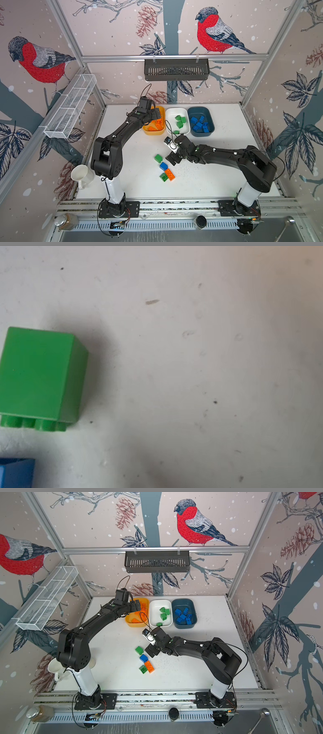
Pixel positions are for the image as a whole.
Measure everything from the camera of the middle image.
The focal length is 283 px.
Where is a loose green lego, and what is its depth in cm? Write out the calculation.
Position in the image: (36, 375)
Edges: (31, 428), (47, 331)
Size in pixels = √((47 - 31)² + (428 - 331)²) = 98 px
Physical size ≈ 4.4 cm
Distance = focal length × physical size / size in pixels = 283 × 4.4 / 98 = 12.7 cm
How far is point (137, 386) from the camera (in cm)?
16.1
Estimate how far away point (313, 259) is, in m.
0.186
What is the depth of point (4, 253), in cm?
17.8
